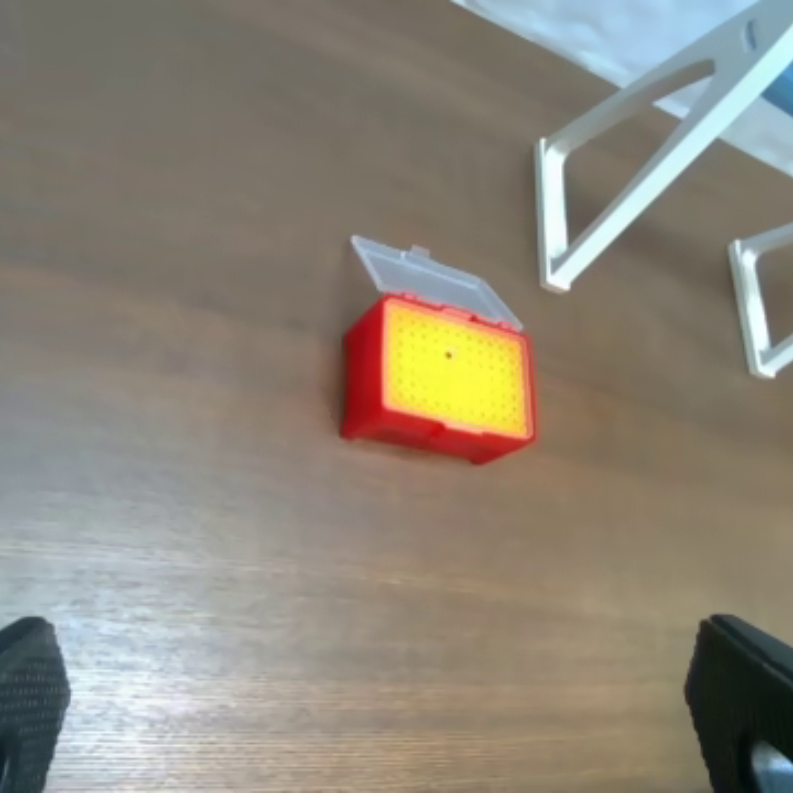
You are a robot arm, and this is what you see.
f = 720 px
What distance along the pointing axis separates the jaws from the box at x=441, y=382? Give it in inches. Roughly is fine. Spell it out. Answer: fourteen inches
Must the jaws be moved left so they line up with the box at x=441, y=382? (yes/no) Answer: no
